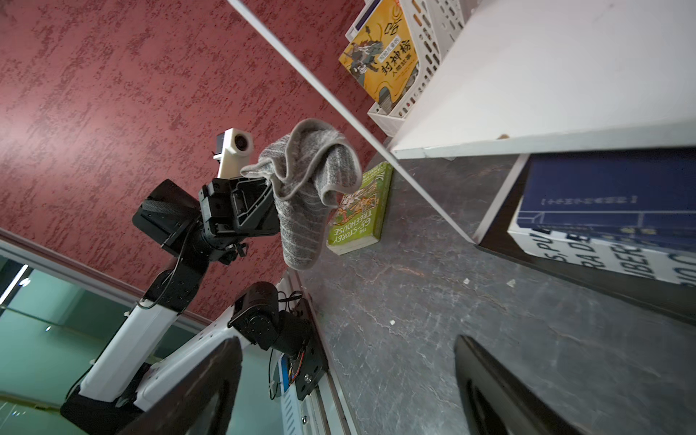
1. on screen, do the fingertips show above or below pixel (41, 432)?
Above
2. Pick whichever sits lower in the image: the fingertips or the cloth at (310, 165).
The fingertips
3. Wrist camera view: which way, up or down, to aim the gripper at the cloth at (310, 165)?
Up
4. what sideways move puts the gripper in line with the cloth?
3.8 centimeters left
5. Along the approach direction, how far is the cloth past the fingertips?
19.2 centimeters
